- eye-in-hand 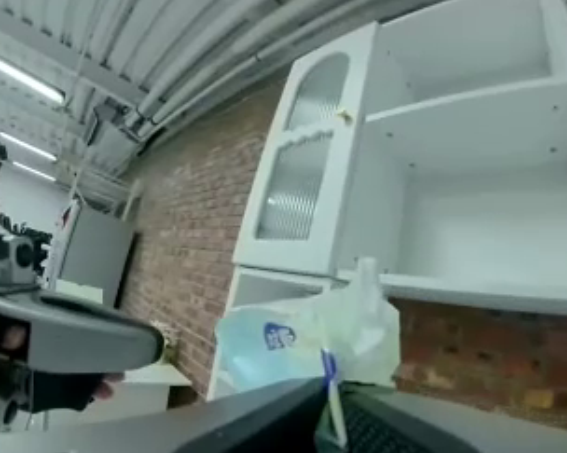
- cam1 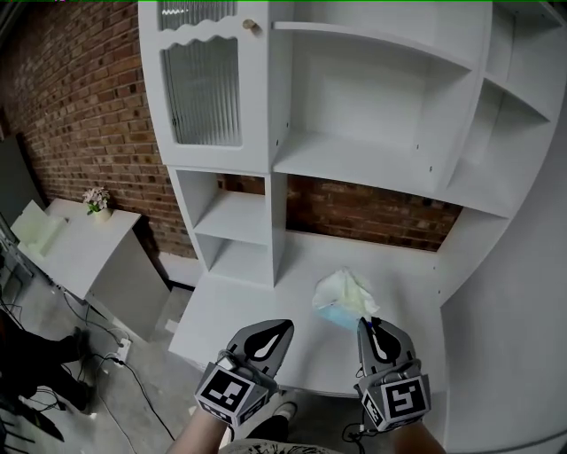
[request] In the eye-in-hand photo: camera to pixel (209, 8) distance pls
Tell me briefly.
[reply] Close to 169.6 cm.
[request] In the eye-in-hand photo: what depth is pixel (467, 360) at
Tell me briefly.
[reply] 49.7 cm.
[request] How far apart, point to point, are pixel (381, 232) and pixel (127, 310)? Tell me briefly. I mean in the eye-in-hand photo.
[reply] The distance is about 219.5 cm.
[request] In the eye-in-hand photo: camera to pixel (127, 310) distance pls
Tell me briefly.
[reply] Pixel (127, 310) sits about 209.3 cm away.
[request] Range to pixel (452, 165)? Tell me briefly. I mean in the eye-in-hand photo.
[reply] Close to 56.8 cm.
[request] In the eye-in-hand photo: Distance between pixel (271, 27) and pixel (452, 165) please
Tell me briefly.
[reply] Estimated: 127.3 cm.
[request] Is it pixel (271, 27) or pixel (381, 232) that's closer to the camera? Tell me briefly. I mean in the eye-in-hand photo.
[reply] Pixel (381, 232).
